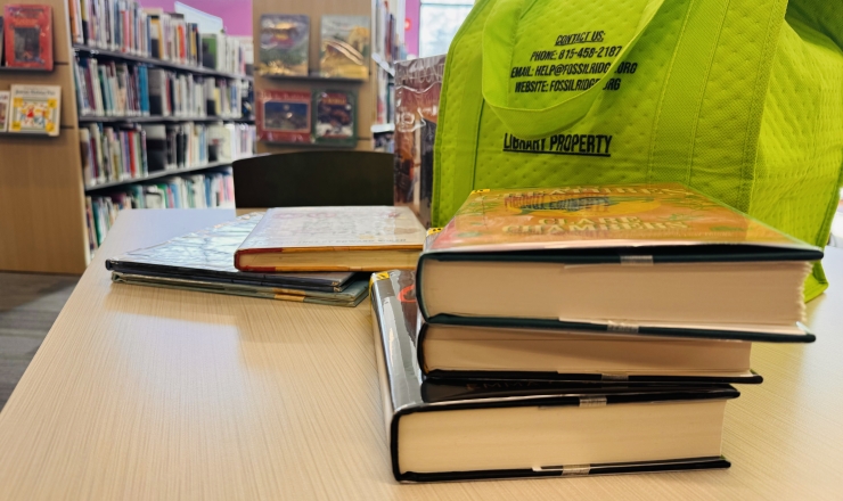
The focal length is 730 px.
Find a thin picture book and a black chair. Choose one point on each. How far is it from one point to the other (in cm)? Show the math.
Thin picture book: pixel (344, 47), depth ≈ 319.1 cm
Black chair: pixel (313, 179), depth ≈ 193.8 cm
Difference in the image plane ≈ 69.9 cm
Depth difference = 319.1 - 193.8 = 125.3 cm
Straight-line distance = √(difference in the image plane² + depth difference²) = √(69.9² + 125.3²) = 143.5 cm
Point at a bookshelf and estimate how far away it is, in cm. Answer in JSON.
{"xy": [157, 62], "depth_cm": 419.2}
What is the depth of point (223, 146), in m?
5.40
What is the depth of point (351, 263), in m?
1.06
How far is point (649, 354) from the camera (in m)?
0.71
